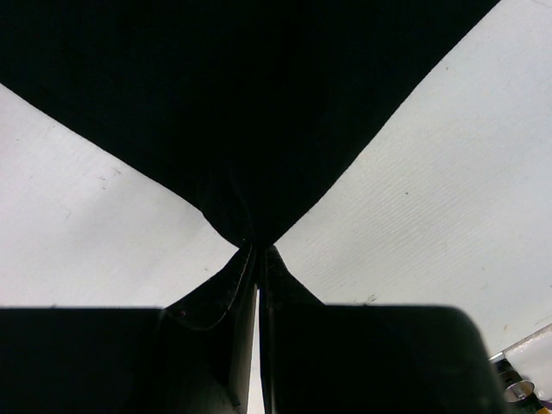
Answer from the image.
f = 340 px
### need distance the spot at pixel [203, 83] to the spot at pixel [501, 172]
1. 0.18 meters
2. 1.04 meters
3. 0.33 meters
4. 0.58 meters
1

### Distance from the spot at pixel [364, 269] to the spot at pixel [537, 53]?
1. 0.15 meters
2. 0.70 meters
3. 0.33 meters
1

### What's the distance from my viewpoint to the spot at pixel [364, 269]?
1. 0.23 meters
2. 0.48 meters
1

### Need to know if the spot at pixel [203, 83] is further from the camera than the spot at pixel [501, 172].
1. No
2. Yes
1

### Estimate the distance that separates the spot at pixel [35, 151] and the spot at pixel [310, 172].
1. 0.74 meters
2. 0.15 meters
3. 0.25 meters
4. 0.43 meters
2

